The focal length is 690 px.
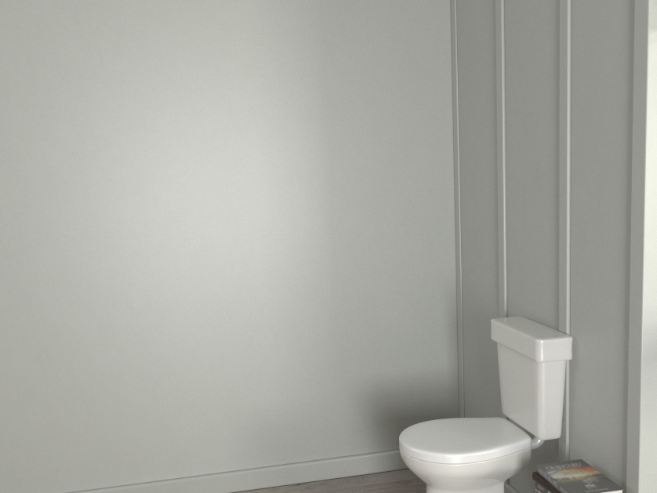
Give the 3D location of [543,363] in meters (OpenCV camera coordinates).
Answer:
(0.67, 0.37, 2.21)

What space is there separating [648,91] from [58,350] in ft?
7.23

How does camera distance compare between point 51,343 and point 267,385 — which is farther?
point 267,385

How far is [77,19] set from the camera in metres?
2.56

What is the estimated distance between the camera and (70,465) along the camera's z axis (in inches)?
107

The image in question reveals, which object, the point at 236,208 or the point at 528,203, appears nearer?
the point at 528,203

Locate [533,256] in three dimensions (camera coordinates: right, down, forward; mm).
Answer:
(698, 36, 2422)

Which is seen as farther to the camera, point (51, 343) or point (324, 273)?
point (324, 273)

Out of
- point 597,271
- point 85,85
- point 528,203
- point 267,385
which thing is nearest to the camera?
point 597,271

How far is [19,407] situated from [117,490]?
521mm

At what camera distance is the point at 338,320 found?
2.93m

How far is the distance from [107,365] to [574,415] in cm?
173

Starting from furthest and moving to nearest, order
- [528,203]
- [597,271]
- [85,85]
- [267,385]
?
1. [267,385]
2. [85,85]
3. [528,203]
4. [597,271]

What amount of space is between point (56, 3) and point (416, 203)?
5.28ft

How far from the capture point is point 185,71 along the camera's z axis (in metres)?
2.67

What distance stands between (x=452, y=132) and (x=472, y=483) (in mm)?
1436

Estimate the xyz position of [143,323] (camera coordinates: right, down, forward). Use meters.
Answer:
(-0.74, 0.31, 2.73)

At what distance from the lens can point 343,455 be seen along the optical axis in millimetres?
3003

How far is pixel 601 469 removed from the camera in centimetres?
213

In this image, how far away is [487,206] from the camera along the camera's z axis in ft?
8.95

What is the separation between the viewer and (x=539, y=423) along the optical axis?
225 cm

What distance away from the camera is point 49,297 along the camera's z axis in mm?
2633

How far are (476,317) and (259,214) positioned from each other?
983mm
